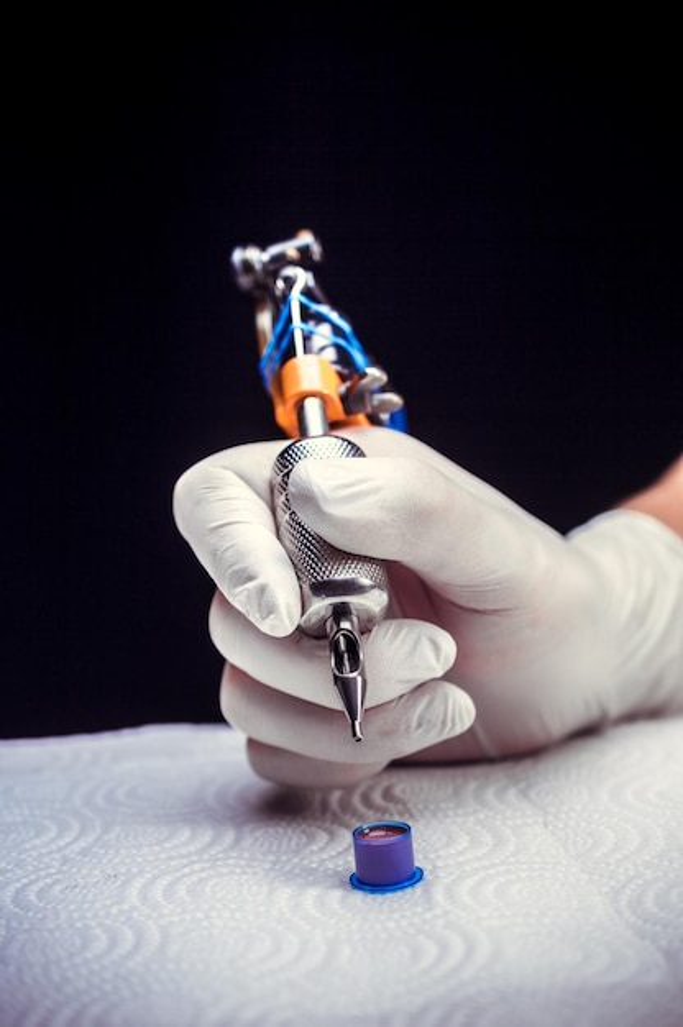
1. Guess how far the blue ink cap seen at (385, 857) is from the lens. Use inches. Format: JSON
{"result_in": 13.6}
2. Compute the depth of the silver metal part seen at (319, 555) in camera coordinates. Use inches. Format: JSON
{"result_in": 14.3}
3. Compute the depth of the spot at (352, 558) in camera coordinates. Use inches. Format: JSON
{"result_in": 14.2}
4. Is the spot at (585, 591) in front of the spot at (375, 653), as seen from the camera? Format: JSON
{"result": false}
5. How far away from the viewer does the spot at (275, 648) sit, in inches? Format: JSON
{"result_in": 15.5}
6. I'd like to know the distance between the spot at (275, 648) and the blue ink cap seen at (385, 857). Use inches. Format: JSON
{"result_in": 2.8}
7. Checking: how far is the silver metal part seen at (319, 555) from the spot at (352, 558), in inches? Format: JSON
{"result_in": 0.3}
